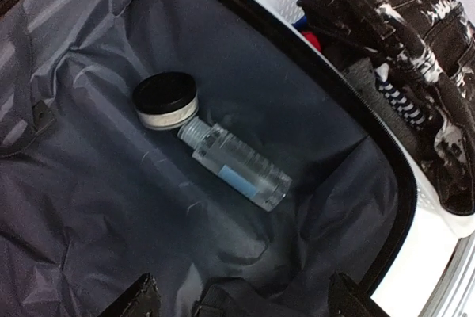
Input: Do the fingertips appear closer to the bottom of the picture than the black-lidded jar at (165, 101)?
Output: Yes.
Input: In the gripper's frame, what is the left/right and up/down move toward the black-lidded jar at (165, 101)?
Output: 2.7 inches left, 1.2 inches up.
